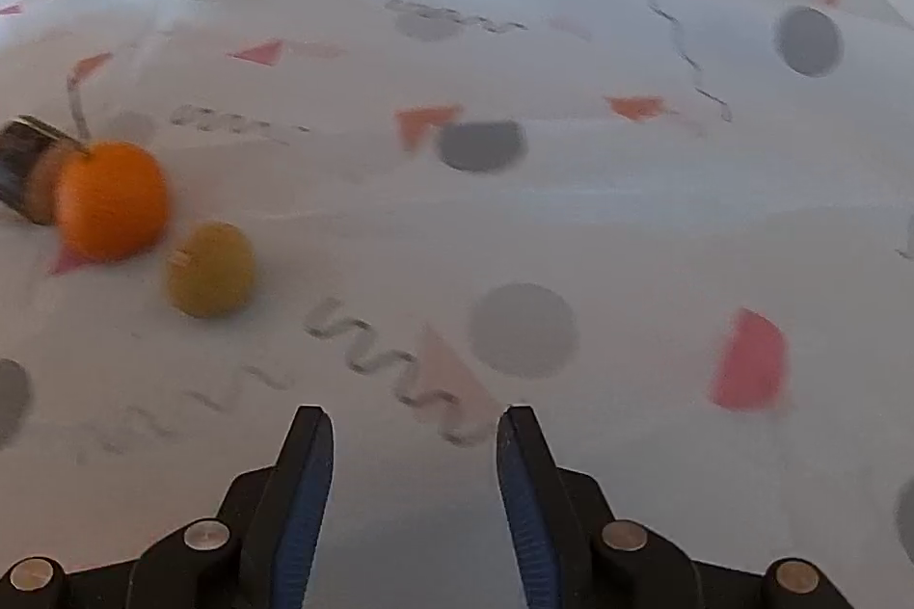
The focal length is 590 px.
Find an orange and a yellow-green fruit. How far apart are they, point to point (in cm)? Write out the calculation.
Orange: pixel (113, 190), depth: about 16.8 cm
Yellow-green fruit: pixel (214, 259), depth: about 15.9 cm
Gap across the image: about 4.4 cm
Depth gap = 16.8 - 15.9 = 0.9 cm
Distance = sqrt(gap across the image^2 + depth gap^2) = sqrt(4.4^2 + 0.9^2) = 4.5 cm
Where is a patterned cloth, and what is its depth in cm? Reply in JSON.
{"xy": [691, 169], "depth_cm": 19.2}
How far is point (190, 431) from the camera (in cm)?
14.6
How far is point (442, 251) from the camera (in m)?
0.179
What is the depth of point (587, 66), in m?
0.235
